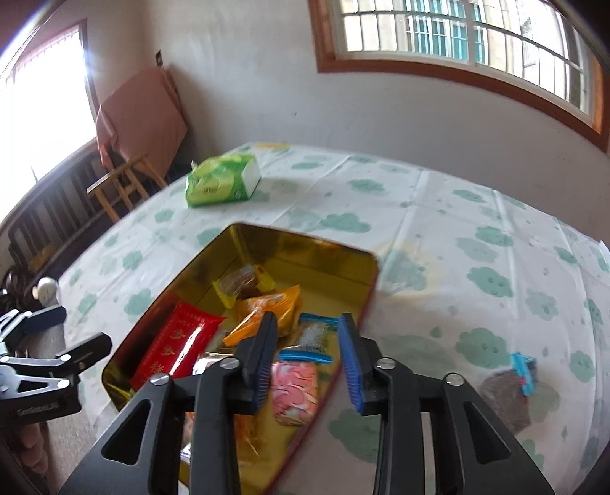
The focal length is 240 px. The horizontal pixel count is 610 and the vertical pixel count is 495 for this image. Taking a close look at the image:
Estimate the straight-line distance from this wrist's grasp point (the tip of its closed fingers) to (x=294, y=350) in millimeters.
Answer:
57

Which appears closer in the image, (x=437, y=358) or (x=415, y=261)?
(x=437, y=358)

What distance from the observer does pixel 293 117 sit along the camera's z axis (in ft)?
3.994

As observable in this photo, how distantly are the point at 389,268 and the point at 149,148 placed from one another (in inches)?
87.04

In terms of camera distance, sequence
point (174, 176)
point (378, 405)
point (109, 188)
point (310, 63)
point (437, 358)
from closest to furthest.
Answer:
point (378, 405) < point (437, 358) < point (310, 63) < point (109, 188) < point (174, 176)

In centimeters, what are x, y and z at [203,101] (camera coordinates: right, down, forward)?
(-86.6, -131.6, 151.2)

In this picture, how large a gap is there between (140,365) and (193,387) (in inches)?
6.16

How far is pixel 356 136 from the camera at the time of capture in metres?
1.087

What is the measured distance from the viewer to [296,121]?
4.024ft

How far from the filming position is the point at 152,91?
4.516 feet

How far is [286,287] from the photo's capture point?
25.0cm

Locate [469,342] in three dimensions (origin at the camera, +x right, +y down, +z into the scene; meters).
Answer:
(0.155, 0.081, 0.174)

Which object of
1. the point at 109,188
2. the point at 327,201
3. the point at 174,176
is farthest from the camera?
the point at 174,176

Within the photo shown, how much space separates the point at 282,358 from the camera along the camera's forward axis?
0.559 feet

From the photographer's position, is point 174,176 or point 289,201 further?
point 174,176

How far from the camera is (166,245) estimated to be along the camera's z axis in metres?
0.339

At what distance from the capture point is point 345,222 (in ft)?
1.060

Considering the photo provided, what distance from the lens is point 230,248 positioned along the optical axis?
269 mm

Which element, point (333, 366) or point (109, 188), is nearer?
point (333, 366)

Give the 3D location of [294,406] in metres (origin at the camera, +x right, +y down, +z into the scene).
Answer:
(-0.008, 0.102, 0.138)

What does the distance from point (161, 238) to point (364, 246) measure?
0.336 meters

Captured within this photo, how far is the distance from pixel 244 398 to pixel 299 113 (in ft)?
4.697

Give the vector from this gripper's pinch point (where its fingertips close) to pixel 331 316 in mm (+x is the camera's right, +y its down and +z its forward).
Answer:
(23, 19, 90)

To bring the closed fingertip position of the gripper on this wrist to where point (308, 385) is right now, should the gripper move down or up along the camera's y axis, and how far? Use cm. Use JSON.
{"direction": "down", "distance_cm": 5.4}

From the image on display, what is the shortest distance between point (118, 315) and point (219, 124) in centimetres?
182.8

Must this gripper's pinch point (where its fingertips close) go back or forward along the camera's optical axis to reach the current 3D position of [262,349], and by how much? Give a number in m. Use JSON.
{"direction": "back", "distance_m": 0.041}

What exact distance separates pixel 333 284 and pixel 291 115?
131.7cm
